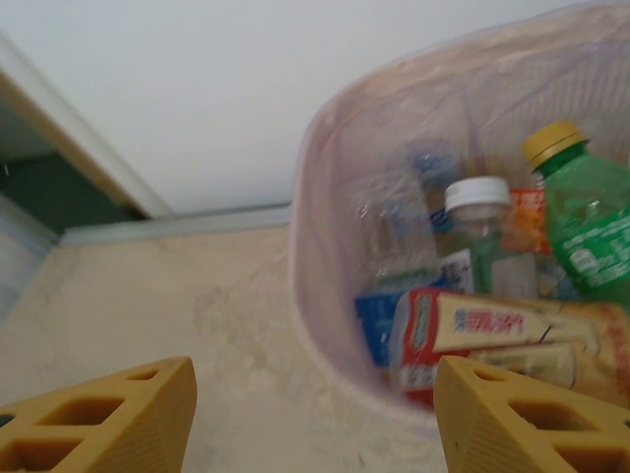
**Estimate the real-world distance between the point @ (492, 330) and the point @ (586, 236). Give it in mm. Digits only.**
80

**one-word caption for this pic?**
Trash

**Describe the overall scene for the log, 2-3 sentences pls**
A lined bin holding discarded bottles, crumpled packaging and a red and tan container sits on a pale floor near a white wall. Two yellow-orange gripper fingers reach in from the bottom edge of the frame. The image is a bit blurry.

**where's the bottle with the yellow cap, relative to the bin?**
It's inside the bin, over on the right side.

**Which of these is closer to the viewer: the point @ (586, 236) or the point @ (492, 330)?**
point @ (492, 330)

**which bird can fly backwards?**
The hummingbird

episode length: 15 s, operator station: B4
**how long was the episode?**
The episode was 15 s long.

